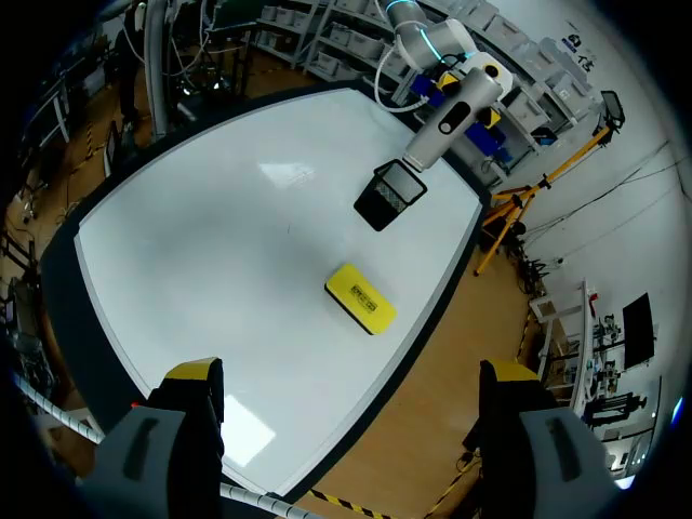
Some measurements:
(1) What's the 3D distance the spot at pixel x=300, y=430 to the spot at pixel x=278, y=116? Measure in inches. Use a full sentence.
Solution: Measured point to point, the spot at pixel x=300, y=430 and the spot at pixel x=278, y=116 are 24.4 inches apart.
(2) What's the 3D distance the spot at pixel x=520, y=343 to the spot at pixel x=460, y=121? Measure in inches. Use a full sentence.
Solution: Measured point to point, the spot at pixel x=520, y=343 and the spot at pixel x=460, y=121 are 88.9 inches apart.
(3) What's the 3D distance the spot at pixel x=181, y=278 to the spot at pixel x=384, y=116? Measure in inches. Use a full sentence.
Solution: Measured point to point, the spot at pixel x=181, y=278 and the spot at pixel x=384, y=116 are 26.9 inches apart.
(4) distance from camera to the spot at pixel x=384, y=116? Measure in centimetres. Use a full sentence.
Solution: The distance from the camera to the spot at pixel x=384, y=116 is 59.8 centimetres.
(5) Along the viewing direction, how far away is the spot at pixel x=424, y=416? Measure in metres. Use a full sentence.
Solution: From the lens, the spot at pixel x=424, y=416 is about 1.093 metres away.
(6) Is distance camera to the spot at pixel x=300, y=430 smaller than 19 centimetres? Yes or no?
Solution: No.
